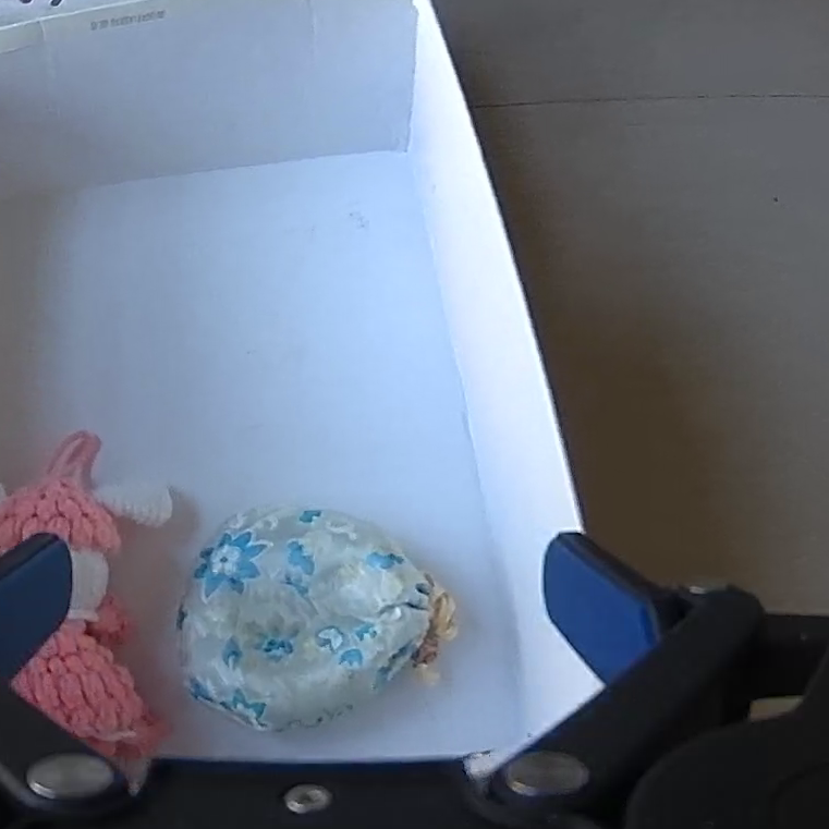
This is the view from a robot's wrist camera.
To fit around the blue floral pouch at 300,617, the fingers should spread 10.2 centimetres.
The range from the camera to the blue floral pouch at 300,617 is 28.5 centimetres.
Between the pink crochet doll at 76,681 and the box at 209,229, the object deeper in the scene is the box.
